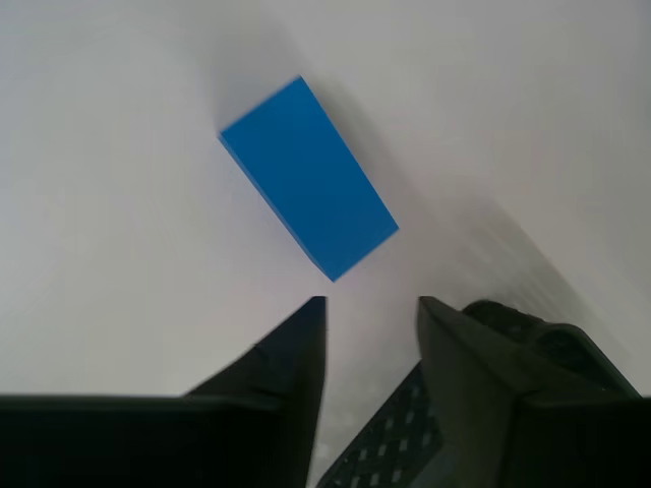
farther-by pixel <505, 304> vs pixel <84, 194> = 0.07 meters.
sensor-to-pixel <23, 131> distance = 0.17 meters.
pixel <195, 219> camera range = 0.20 meters.
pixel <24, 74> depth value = 0.17 meters.
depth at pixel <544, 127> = 0.23 meters.
